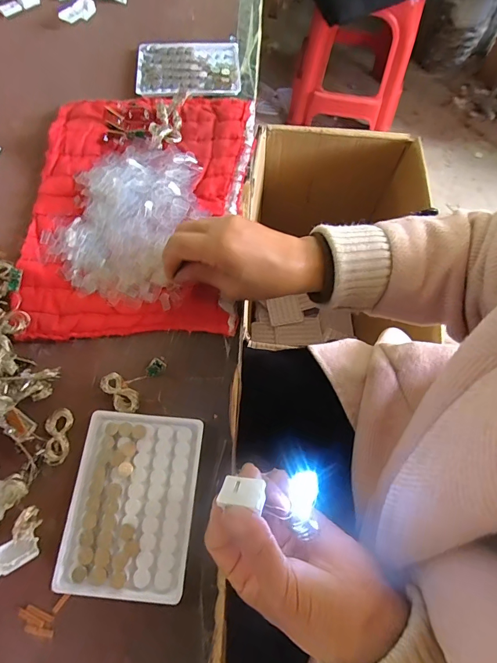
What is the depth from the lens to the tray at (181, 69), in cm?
47.5
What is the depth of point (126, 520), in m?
0.285
